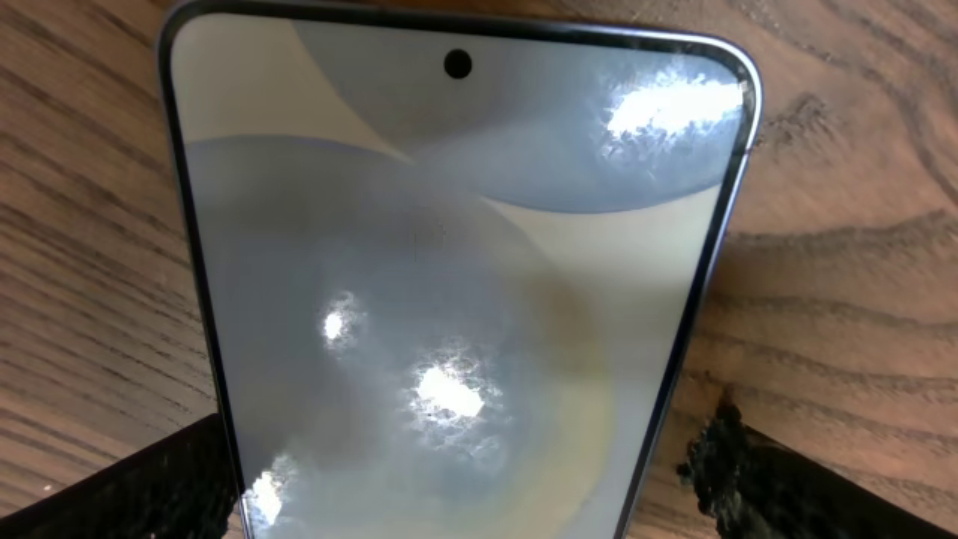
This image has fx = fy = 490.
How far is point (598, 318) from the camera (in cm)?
7.7
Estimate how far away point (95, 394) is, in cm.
9.2
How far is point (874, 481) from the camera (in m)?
0.098
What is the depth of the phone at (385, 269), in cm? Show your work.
True span ≈ 8.1 cm
Endpoints: (195, 269), (711, 269)
Span in pixels = 711 − 195 = 516 px
Depth = focal length × true span ÷ span in pixels = 490 × 8.1 ÷ 516 = 7.7 cm
